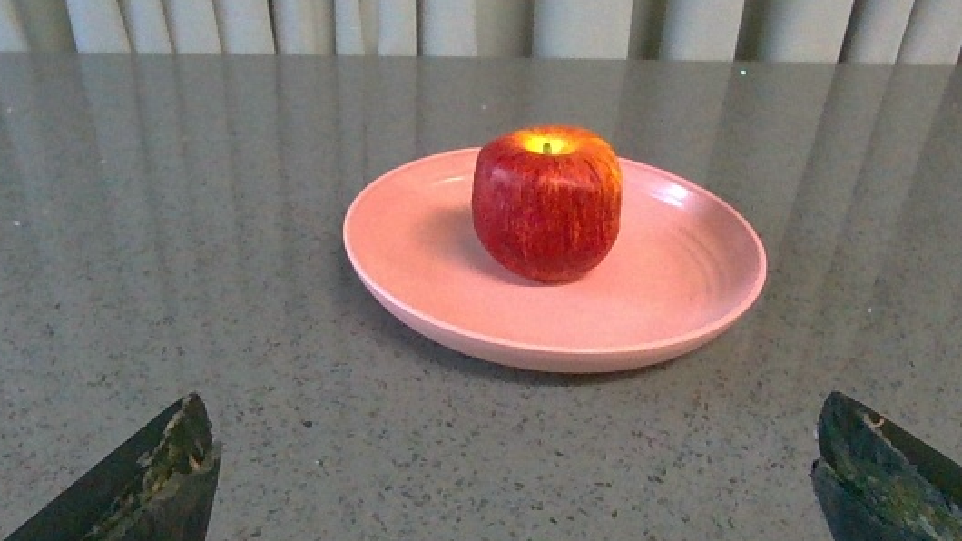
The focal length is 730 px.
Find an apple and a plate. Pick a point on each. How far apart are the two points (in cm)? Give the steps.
Apple: pixel (549, 182), depth ≈ 30.9 cm
Plate: pixel (685, 267), depth ≈ 35.3 cm
Offset in the image plane ≈ 8.2 cm
Depth offset = 35.3 − 30.9 = 4.4 cm
Total distance = √(offset in the image plane² + depth offset²) = √(8.2² + 4.4²) = 9.3 cm
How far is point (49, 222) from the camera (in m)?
0.41
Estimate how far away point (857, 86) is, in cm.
65.6
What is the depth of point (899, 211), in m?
0.43
